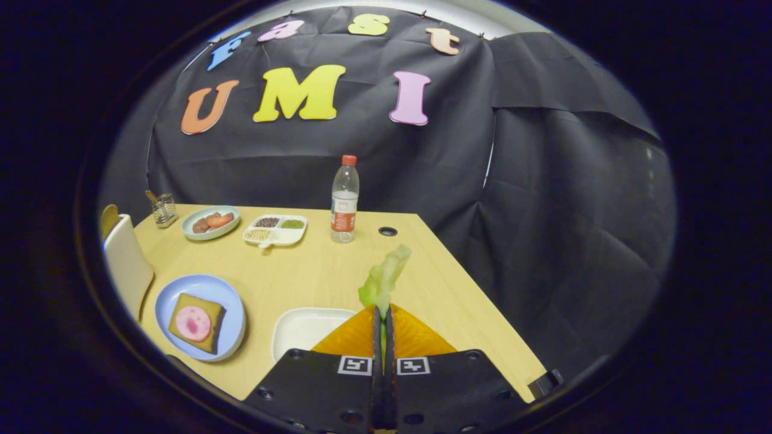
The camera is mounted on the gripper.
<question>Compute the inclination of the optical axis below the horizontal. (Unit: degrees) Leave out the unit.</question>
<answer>23</answer>
